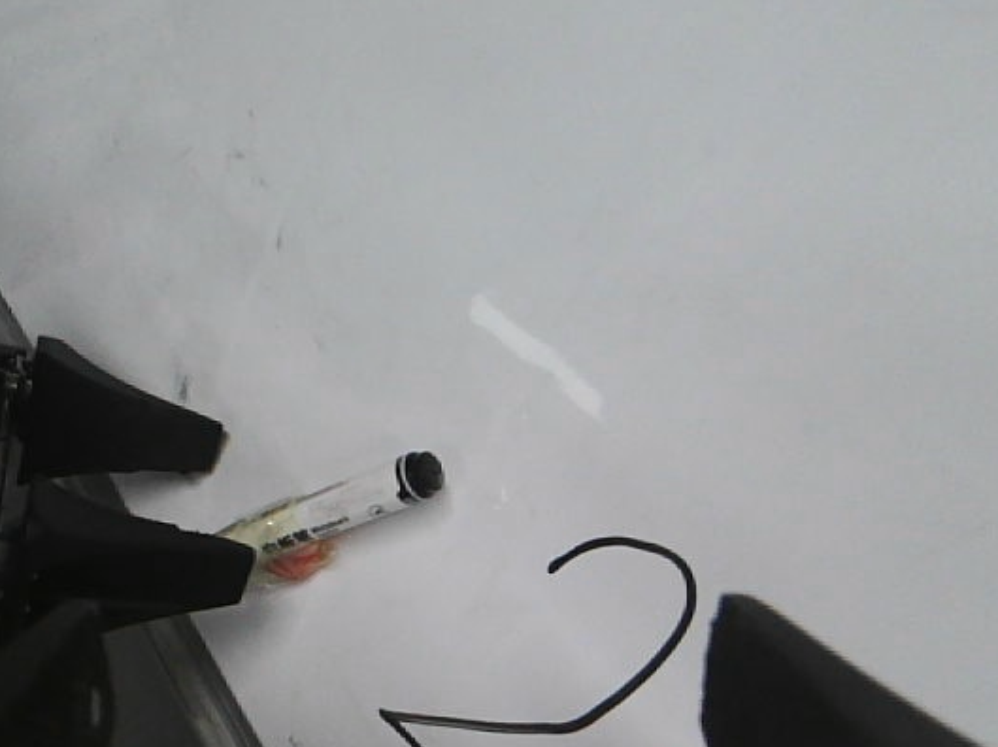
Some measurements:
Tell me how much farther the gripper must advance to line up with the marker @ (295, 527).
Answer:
17.2 centimeters.
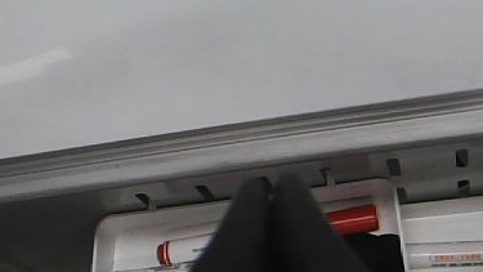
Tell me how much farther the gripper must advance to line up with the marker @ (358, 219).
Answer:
22.4 centimeters.
